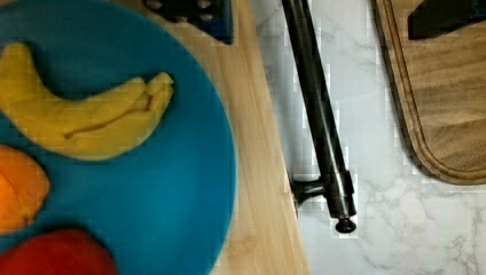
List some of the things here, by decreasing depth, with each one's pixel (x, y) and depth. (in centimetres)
- wooden cutting board: [439, 84], 36.0 cm
- black metal handle: [335, 183], 28.4 cm
- light wooden board: [264, 238], 24.8 cm
- blue plate: [164, 205], 24.7 cm
- orange fruit: [24, 185], 21.8 cm
- yellow banana: [112, 123], 21.7 cm
- red fruit: [63, 251], 20.3 cm

